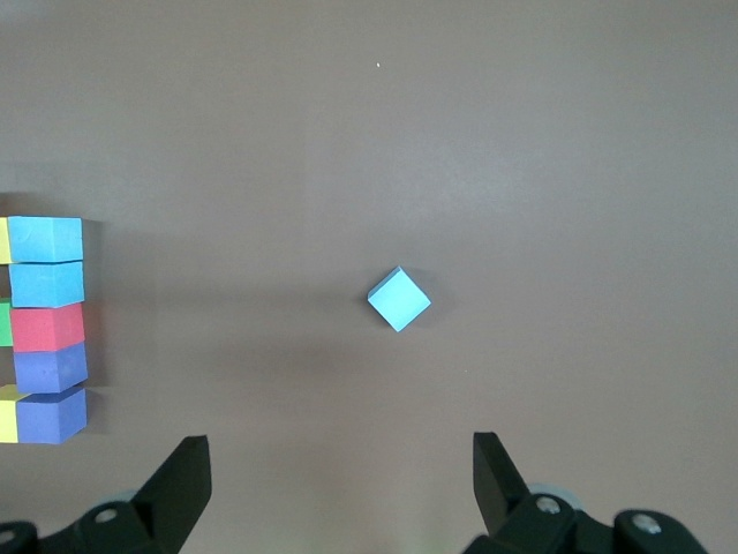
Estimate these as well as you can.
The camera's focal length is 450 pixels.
straight-line distance pixel 313,483 to pixel 721,294 (centimetres): 66.4
straight-line distance pixel 471,521 to pixel 150,513 (centimetres): 69.1
straight-line distance pixel 198,351 to pixel 534,194 (centimetres): 53.9
lens-to-pixel 313,483 distance (centimetres): 69.1
